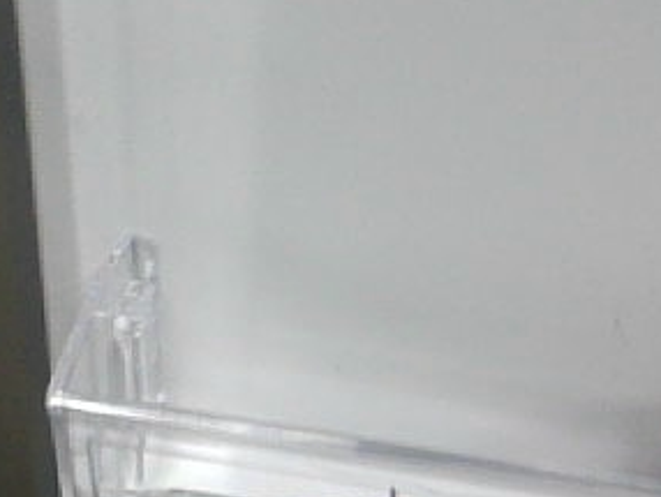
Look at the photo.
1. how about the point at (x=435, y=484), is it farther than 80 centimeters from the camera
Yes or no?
no
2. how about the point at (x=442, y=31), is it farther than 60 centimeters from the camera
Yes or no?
no
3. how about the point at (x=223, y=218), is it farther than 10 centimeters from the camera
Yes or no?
yes
